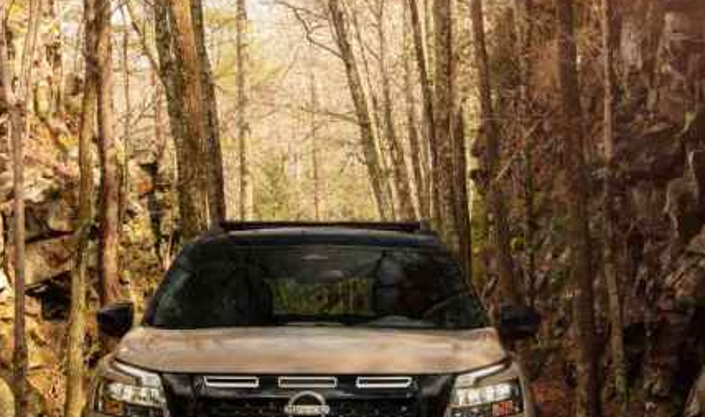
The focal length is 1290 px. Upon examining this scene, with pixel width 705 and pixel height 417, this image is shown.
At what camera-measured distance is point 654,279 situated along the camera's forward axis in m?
17.0

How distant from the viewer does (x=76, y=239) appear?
13.0 metres

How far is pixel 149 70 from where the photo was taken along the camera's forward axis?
136 feet

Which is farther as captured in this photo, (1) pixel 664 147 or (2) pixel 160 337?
(1) pixel 664 147

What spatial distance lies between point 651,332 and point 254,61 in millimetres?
30136

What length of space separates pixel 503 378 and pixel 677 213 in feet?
33.1

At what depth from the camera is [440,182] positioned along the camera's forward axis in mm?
21465

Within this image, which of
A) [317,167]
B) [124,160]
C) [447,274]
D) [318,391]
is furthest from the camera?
[317,167]

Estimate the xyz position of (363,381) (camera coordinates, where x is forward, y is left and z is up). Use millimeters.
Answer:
(6239, -52, -838)

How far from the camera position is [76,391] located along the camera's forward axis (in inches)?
545

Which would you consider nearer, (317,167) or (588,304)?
(588,304)

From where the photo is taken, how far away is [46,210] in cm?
1785

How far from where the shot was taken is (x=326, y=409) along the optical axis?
618 centimetres

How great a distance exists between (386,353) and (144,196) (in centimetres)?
2103

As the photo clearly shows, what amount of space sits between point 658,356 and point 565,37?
4.28m

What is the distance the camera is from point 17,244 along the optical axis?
32.0ft

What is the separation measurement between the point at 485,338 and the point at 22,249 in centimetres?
404

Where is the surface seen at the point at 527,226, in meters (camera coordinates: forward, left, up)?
(22.38, -3.07, -0.31)

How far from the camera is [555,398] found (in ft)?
67.4

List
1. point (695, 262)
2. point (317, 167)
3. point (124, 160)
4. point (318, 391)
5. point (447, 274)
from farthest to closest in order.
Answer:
point (317, 167) → point (124, 160) → point (695, 262) → point (447, 274) → point (318, 391)

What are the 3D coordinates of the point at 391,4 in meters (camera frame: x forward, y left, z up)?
(39.26, -1.19, 6.17)

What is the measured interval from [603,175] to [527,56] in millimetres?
9117

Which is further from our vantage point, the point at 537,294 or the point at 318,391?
the point at 537,294
